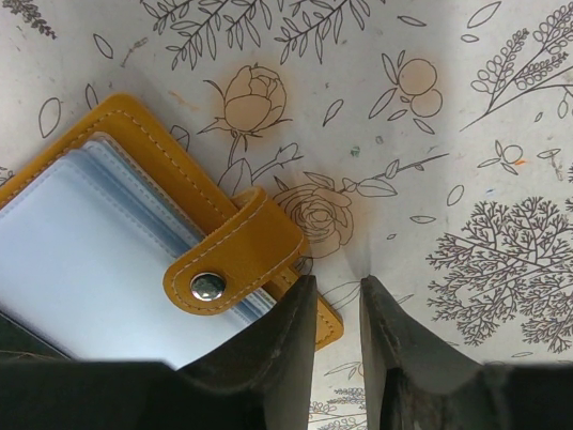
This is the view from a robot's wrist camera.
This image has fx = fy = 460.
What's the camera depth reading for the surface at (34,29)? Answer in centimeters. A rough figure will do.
12 centimeters
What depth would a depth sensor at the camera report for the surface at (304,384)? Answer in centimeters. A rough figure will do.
11 centimeters
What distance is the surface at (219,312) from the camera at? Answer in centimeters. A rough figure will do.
13 centimeters
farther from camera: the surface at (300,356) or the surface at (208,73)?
the surface at (208,73)
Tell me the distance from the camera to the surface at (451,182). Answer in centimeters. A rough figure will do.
13 centimeters
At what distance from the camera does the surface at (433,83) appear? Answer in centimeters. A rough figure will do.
12 centimeters
